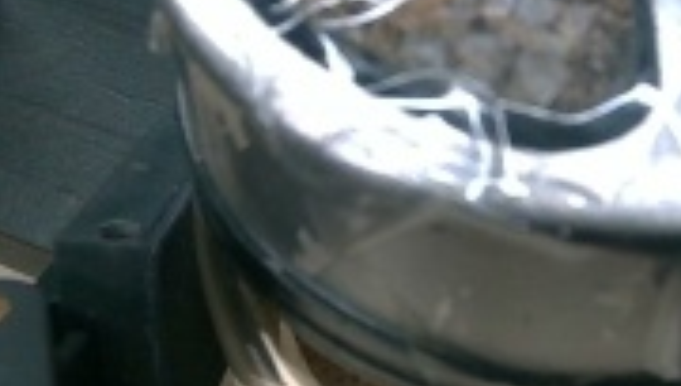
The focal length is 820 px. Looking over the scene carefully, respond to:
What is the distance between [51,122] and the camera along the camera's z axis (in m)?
0.231

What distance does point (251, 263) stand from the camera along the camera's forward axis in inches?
2.67

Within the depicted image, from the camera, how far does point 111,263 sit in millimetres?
74

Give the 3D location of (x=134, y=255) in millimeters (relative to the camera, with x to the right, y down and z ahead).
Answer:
(-17, 5, 74)

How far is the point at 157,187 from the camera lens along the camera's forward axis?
83 millimetres

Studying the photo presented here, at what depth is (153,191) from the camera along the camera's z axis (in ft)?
0.270

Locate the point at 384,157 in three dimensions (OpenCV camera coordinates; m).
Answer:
(0.003, -0.002, 0.052)

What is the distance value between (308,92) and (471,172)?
1.2 centimetres

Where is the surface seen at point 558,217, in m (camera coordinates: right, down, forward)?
(0.013, 0.001, 0.050)

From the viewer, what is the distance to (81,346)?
2.92 inches

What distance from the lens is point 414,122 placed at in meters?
0.053

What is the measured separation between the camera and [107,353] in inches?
3.03

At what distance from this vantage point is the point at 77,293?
0.076m
